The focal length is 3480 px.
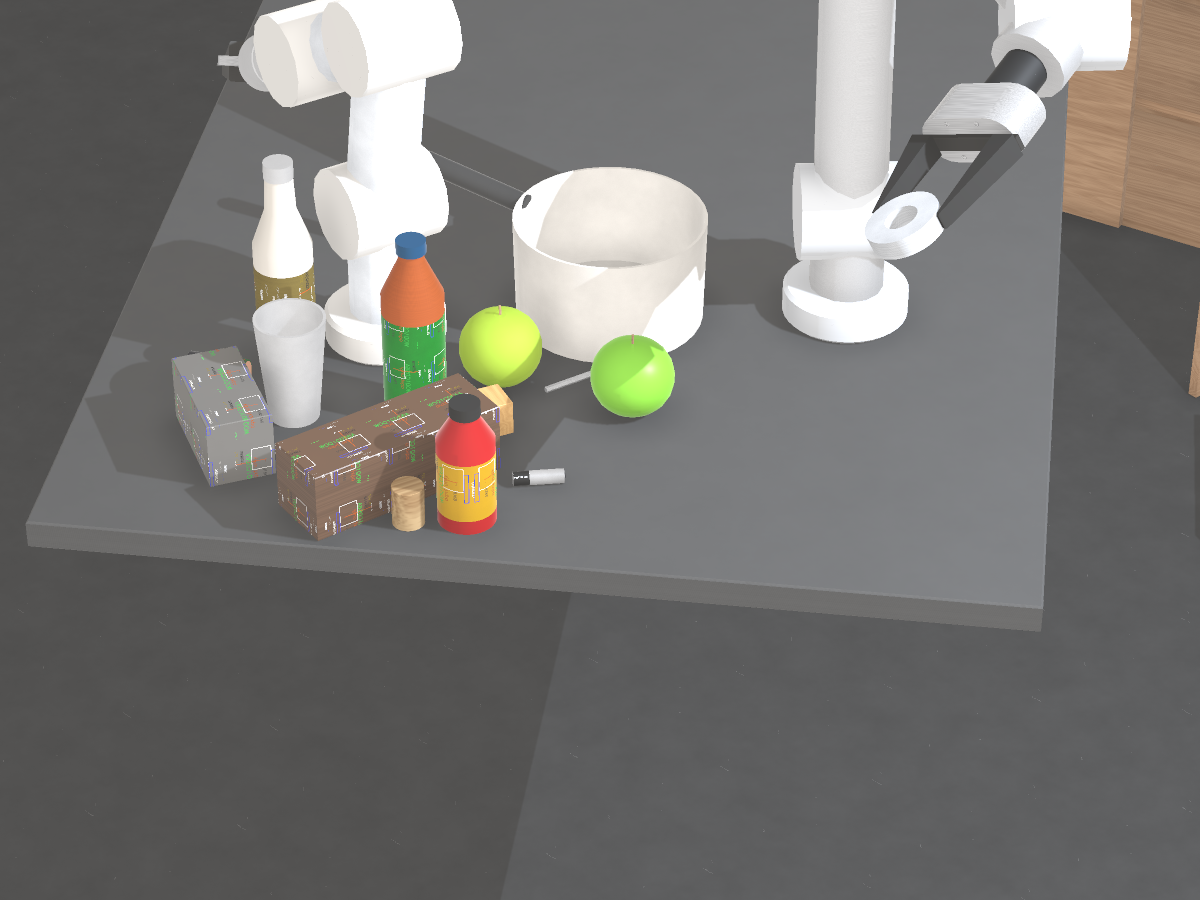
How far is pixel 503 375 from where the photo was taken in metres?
3.456

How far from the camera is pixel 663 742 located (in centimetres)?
428.3

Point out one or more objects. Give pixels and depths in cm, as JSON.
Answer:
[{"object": "bottle", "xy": [466, 469], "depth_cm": 324.8}, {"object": "box", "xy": [368, 457], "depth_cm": 326.8}]

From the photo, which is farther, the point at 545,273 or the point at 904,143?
the point at 904,143

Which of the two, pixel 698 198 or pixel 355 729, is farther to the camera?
pixel 355 729

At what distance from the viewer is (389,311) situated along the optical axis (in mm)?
3366

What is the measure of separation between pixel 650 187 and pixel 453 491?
51.3cm

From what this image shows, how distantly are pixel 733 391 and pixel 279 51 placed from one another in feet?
1.851

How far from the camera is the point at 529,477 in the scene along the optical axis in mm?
3348

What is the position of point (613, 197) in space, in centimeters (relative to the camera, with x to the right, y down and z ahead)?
(1.4, -26.5, 364.2)

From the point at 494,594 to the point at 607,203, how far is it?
997 millimetres

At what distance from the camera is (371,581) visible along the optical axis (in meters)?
4.548

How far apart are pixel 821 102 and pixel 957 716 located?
111.8cm

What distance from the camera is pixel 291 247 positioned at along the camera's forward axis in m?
3.432

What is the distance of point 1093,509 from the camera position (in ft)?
15.368

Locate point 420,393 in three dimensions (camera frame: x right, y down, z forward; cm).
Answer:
(-17.3, -5.5, 335.6)

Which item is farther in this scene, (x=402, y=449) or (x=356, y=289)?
(x=356, y=289)

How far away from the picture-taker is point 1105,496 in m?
4.709
